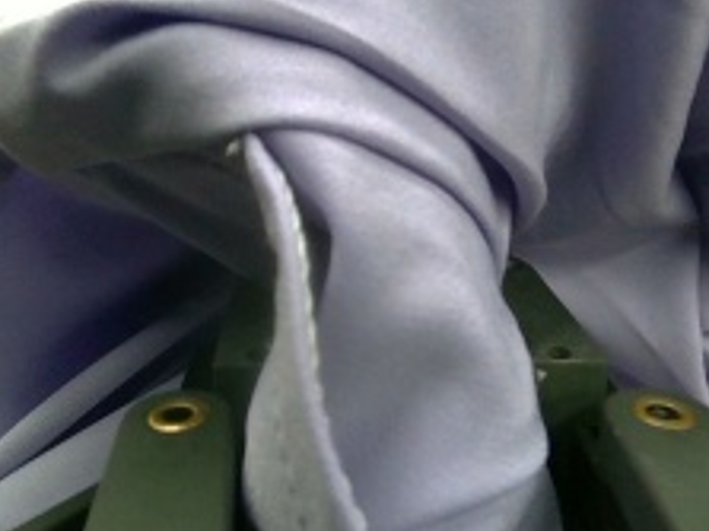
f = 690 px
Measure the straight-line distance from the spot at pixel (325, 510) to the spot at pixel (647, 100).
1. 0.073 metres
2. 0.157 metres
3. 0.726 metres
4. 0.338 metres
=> 1
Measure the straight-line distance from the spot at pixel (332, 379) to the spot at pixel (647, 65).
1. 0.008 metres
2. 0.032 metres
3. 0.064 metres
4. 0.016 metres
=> 3
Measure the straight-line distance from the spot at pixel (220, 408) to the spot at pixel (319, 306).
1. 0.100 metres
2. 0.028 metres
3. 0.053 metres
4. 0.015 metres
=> 4
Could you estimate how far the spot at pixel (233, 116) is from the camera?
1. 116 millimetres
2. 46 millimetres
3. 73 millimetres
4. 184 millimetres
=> 3
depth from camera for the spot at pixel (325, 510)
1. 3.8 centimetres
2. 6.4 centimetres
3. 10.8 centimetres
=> 2
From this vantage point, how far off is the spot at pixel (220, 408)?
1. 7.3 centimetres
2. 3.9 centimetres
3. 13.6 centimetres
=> 1
